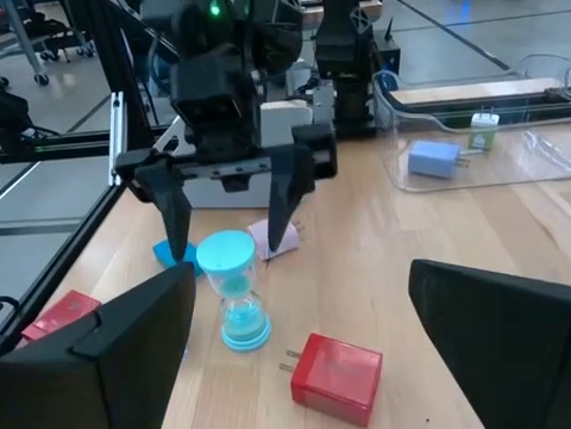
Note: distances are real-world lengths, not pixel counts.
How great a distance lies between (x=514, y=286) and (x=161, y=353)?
0.237 ft

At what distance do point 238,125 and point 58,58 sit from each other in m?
6.041

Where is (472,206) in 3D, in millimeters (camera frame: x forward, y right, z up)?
(455, 217, 9)

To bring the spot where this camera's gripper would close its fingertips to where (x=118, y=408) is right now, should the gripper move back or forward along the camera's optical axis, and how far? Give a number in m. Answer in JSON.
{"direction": "back", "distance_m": 0.046}

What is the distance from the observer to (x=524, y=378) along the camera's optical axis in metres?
0.068

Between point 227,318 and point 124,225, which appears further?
point 124,225

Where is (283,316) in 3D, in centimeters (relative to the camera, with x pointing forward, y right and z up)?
(35.2, -0.2, -9.2)

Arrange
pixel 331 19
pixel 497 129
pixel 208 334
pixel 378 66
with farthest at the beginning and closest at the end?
pixel 378 66 → pixel 331 19 → pixel 497 129 → pixel 208 334

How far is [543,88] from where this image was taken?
2.300 ft

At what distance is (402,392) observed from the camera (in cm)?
28.4

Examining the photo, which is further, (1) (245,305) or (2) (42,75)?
(2) (42,75)

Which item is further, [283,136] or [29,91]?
[29,91]

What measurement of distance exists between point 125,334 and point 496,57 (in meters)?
4.087

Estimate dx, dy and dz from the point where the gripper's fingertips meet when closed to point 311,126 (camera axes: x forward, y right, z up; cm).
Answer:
(19.7, 1.4, 8.7)

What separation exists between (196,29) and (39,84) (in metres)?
5.200

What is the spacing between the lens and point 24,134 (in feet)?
2.217

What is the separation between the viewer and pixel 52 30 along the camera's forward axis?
462.2 cm

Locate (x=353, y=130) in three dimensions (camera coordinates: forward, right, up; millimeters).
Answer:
(615, 108, 133)

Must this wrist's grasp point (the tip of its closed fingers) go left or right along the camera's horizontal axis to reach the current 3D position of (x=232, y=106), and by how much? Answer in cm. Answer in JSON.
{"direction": "left", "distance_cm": 4.6}

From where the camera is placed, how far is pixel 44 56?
4.920 m

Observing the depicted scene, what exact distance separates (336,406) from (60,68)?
5.874 m

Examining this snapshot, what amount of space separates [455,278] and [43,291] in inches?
17.39

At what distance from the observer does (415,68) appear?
3.463 m

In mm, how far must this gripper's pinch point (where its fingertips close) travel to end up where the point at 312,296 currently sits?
265

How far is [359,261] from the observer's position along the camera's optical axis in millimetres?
399

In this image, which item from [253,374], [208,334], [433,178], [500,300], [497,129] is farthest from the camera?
[433,178]

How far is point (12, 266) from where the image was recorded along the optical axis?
1765 mm
